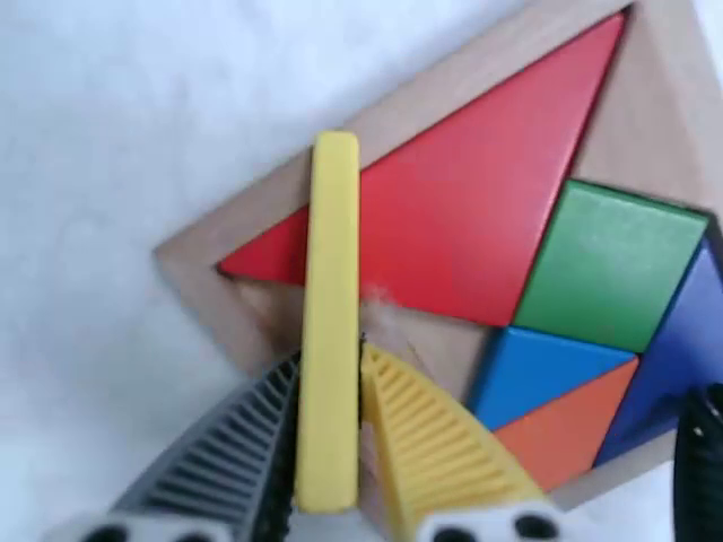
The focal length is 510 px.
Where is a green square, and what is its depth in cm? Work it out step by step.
Pixel: (610, 265)
Edges: (584, 340), (639, 196)
Size in the image = √((639 − 584)² + (340 − 196)²) = 154 px
Physical size ≈ 3.4 cm
Distance from the camera = focal length × physical size / size in the image = 510 × 3.4 / 154 = 11.3 cm
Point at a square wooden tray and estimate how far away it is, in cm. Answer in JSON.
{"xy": [203, 265], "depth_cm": 11.5}
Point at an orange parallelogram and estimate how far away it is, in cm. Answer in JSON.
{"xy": [566, 436], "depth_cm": 12.9}
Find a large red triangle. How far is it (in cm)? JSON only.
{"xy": [452, 215], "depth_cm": 11.0}
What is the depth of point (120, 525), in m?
0.073
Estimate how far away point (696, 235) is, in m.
0.111
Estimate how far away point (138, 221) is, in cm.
11.9
